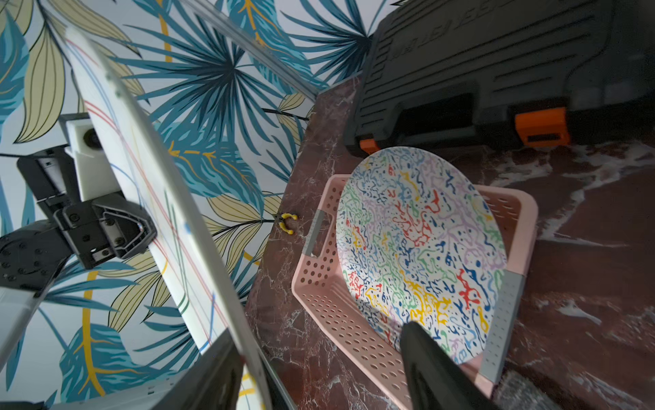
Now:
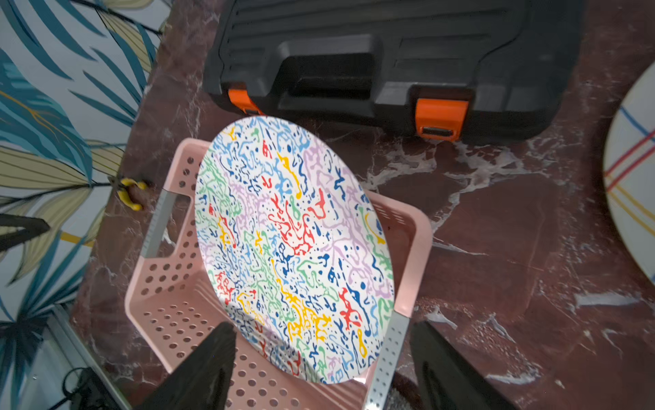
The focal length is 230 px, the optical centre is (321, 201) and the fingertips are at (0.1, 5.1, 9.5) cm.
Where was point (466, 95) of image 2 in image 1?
[561, 102]
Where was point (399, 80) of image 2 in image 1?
[496, 104]
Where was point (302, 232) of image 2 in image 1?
[420, 226]
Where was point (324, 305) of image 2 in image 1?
[443, 288]
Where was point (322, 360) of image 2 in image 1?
[445, 343]
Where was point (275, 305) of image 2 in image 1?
[398, 295]
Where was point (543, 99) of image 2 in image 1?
[641, 87]
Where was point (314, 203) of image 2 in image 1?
[430, 201]
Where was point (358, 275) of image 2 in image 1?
[473, 254]
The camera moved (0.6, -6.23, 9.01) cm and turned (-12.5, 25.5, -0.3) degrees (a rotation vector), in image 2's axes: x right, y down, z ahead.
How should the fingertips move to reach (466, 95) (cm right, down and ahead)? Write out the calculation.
In image 1: (561, 102)
Lens distortion: small
With the camera's turn undone = (561, 102) rotated by (12.5, -25.5, 0.3) degrees = (421, 75)
Parallax in x = 421 - 466 = -45 px
Pixels from centre = 421 - 321 = 100 px
Depth = (focal length * move right - pixels from centre * move ahead) / parallax = (230 * 0.6 - 100 * 9.01) / (-45) = (138 - 901) / (-45) = -763 / (-45) = 17.0 cm
Right of the camera ~ 10.7 cm
Down from the camera ~ -7.3 cm
From the fingertips = (right, down, depth) - fingertips = (10.7, -7.3, 17.0) - (0.1, 5.1, 9.5) = (10.6, -12.4, 7.5) cm
Is that point where the fingertips would close? no
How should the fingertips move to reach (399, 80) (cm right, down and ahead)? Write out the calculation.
In image 1: (496, 104)
Lens distortion: small
With the camera's turn undone = (496, 104) rotated by (12.5, -25.5, 0.3) degrees = (379, 66)
Parallax in x = 379 - 399 = -20 px
Pixels from centre = 379 - 321 = 58 px
Depth = (focal length * move right - pixels from centre * move ahead) / parallax = (230 * 0.6 - 58 * 9.01) / (-20) = (138 - 522.58) / (-20) = -384.58 / (-20) = 19.2 cm
Right of the camera ~ 6.5 cm
Down from the camera ~ -9.4 cm
From the fingertips = (right, down, depth) - fingertips = (6.5, -9.4, 19.2) - (0.1, 5.1, 9.5) = (6.4, -14.5, 9.7) cm
Is that point where the fingertips would close? no
